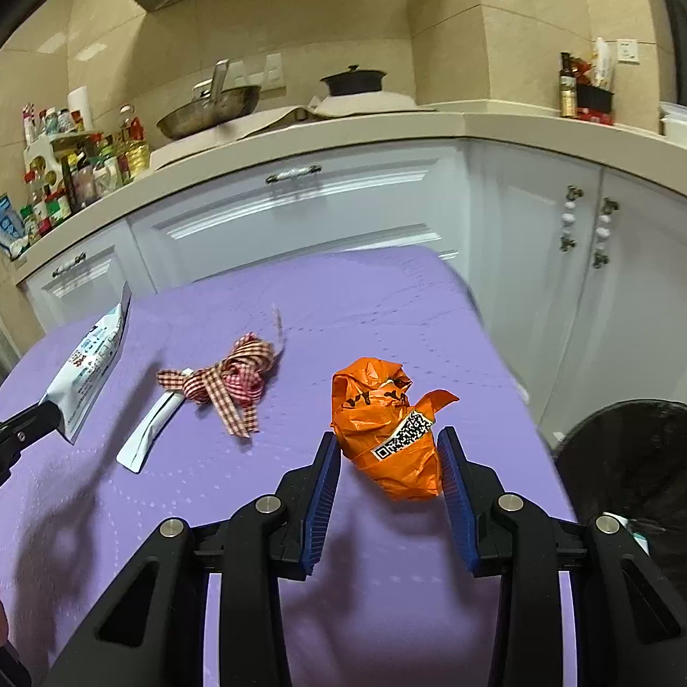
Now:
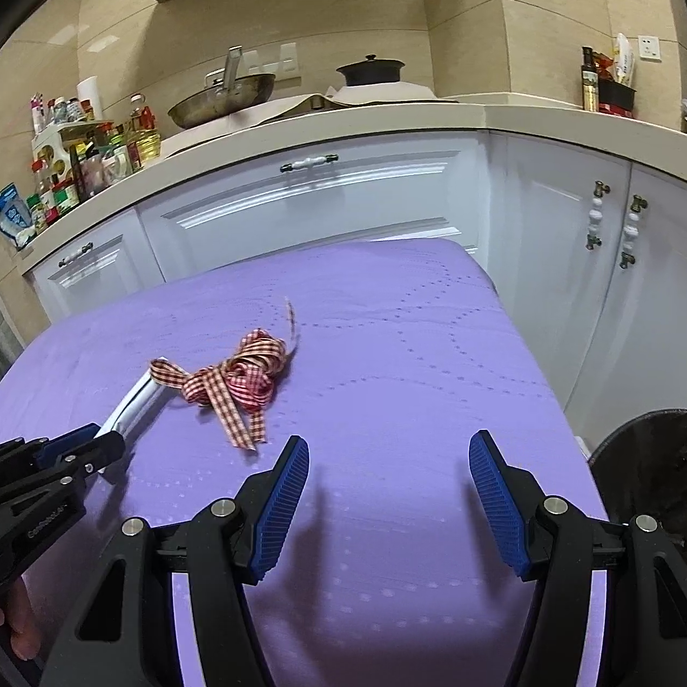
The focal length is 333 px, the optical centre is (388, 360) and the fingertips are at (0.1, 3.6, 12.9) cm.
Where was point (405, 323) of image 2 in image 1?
[381, 325]
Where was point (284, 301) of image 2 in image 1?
[272, 308]
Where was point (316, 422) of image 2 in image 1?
[302, 413]
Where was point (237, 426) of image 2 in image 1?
[233, 417]
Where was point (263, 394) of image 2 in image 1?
[255, 390]
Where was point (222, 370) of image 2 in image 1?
[219, 369]
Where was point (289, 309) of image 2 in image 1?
[277, 315]
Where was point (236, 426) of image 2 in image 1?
[232, 417]
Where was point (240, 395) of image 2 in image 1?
[235, 391]
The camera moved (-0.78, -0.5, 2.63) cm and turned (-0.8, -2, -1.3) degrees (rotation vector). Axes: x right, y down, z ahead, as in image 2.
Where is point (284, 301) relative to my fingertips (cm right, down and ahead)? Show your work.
In image 1: (272, 308)
Lens distortion: small
With the camera's turn undone = (272, 308) rotated by (0.8, 2, 1.3) degrees = (286, 301)
Parallax in x = 286 - 284 = 2 px, too small to triangulate
Depth by eye ~ 28.3 cm
Right of the camera ~ -9.3 cm
Down from the camera ~ -5.2 cm
From the fingertips = (right, down, depth) - fingertips = (-9.3, -5.2, 28.3) - (0.1, 3.6, 12.9) = (-9.4, -8.8, 15.4) cm
Between the fingers? no
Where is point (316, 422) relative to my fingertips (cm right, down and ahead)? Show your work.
In image 1: (302, 413)
Lens distortion: small
With the camera's turn undone = (302, 413) rotated by (0.8, 2, 1.3) degrees = (313, 406)
Parallax in y = 406 - 422 = -16 px
Pixels from centre = 406 - 360 = 46 px
Depth = (focal length * move down - pixels from centre * move ahead) / parallax = (333 * (-0.5) - 46 * 2.63) / (-16) = (-166.5 - 120.98) / (-16) = -287.48 / (-16) = 18.0 cm
Right of the camera = (x - centre x) * depth / focal length = (316 - 388) * 18.0 / 333 = -3.9 cm
Down from the camera = (y - centre y) * depth / focal length = (422 - 360) * 18.0 / 333 = 3.4 cm
From the fingertips = (right, down, depth) - fingertips = (-3.9, 3.4, 18.0) - (0.1, 3.6, 12.9) = (-4.0, -0.2, 5.1) cm
Between the fingers? no
